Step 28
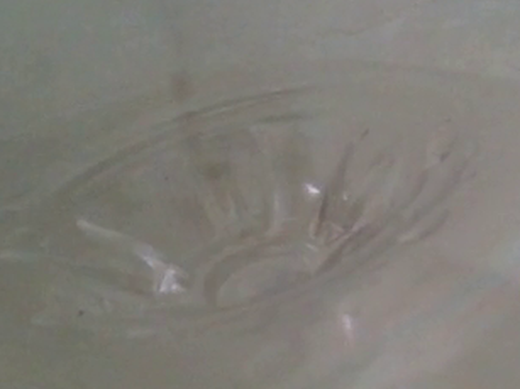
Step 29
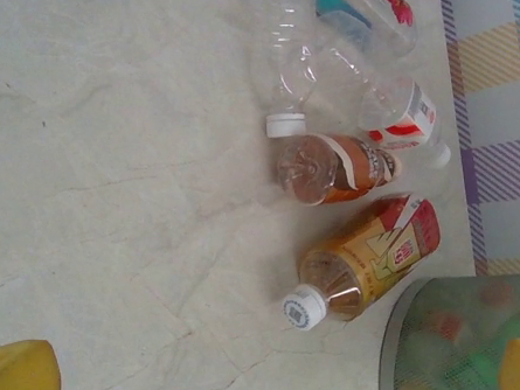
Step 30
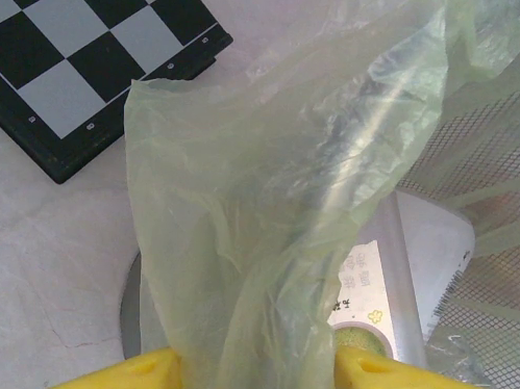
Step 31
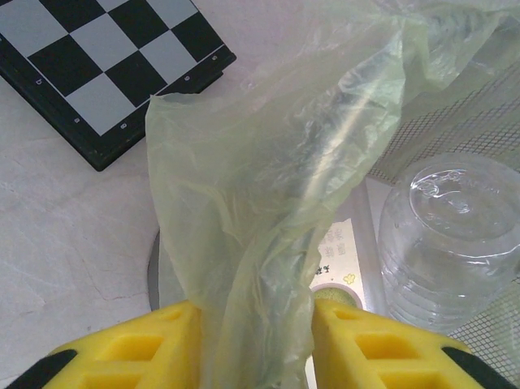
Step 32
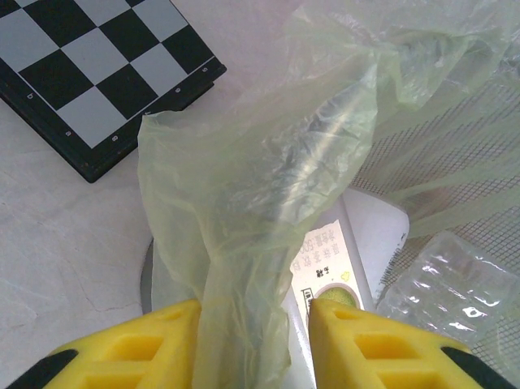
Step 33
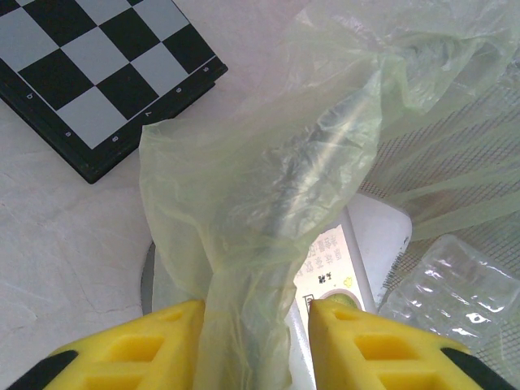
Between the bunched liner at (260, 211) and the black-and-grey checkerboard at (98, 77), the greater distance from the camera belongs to the black-and-grey checkerboard.
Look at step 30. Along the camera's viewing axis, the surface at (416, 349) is 5.9 inches out.
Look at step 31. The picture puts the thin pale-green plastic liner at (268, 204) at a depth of 3.1 inches.
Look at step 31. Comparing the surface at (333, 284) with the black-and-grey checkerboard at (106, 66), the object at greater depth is the black-and-grey checkerboard at (106, 66).
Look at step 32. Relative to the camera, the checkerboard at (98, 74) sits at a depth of 11.2 inches.
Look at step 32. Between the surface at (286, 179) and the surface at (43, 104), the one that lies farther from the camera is the surface at (43, 104).
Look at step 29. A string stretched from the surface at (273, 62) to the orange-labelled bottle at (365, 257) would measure 6.9 inches.
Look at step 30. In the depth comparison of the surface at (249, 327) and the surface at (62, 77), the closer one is the surface at (249, 327).
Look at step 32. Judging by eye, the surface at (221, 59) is 15.3 inches from the camera.
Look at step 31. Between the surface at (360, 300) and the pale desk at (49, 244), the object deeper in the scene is the pale desk at (49, 244).
